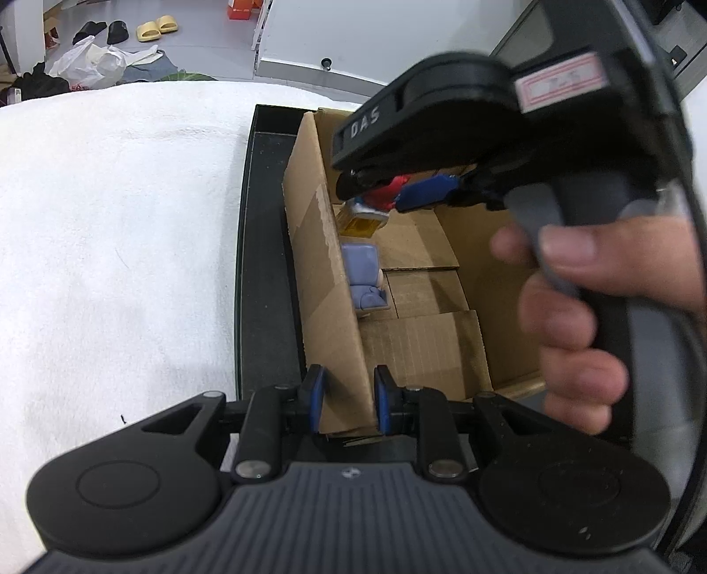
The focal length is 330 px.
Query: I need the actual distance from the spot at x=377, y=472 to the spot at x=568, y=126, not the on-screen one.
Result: 9.7 cm.
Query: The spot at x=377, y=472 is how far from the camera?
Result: 6.0 cm.
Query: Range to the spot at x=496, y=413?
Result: 8.2 cm.
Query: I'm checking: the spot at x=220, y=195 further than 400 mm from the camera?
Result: No.
